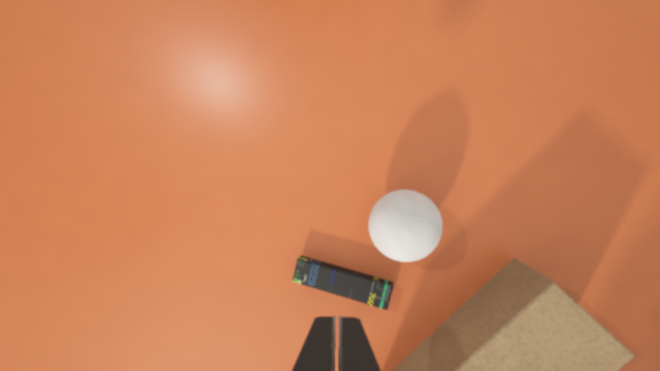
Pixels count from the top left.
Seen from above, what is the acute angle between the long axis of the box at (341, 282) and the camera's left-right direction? 13 degrees
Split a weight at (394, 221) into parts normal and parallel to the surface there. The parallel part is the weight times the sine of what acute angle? 23 degrees
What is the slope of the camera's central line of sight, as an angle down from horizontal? 80 degrees
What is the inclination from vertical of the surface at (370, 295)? 90 degrees
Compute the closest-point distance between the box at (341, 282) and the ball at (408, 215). 2.0 centimeters
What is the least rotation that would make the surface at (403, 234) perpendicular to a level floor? 83 degrees
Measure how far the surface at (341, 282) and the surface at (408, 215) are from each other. 6.5 centimeters
